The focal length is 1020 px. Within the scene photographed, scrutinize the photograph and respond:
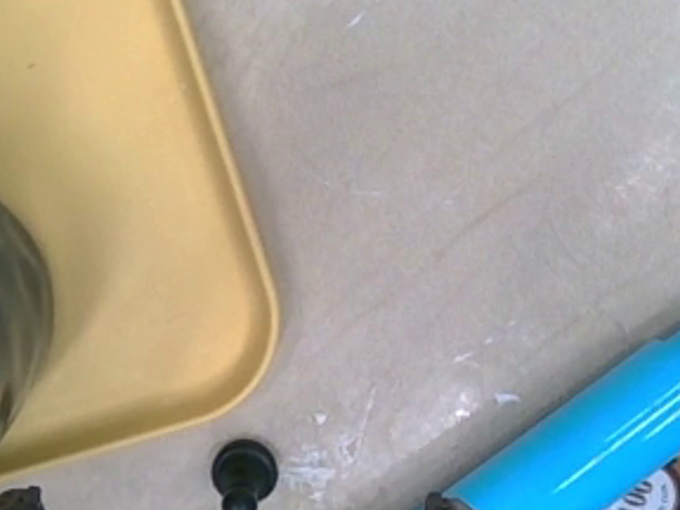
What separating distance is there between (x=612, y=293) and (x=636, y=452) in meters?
0.049

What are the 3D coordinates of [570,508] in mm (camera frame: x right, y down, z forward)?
(67, 75, 295)

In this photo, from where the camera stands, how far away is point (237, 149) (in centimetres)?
30.2

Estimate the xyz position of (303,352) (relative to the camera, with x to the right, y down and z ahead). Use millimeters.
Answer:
(-12, 31, 315)

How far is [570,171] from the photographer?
12.06 inches

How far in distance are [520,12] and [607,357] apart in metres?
0.107

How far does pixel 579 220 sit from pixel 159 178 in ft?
0.412

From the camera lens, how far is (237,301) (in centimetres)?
30.8

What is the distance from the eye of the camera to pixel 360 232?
30.8cm

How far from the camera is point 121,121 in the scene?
0.972ft

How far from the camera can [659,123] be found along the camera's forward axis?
11.98 inches

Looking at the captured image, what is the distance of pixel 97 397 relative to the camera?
1.026ft

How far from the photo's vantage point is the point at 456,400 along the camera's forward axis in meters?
0.320

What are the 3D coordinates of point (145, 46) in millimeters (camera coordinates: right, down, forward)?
(-56, -59, 292)

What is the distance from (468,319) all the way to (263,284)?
65mm

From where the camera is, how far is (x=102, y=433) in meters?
0.313

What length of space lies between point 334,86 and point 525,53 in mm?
55
